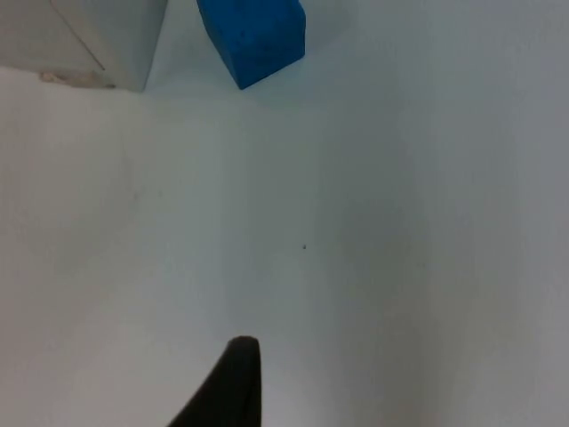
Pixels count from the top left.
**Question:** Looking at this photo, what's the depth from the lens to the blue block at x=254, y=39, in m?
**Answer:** 0.313 metres.

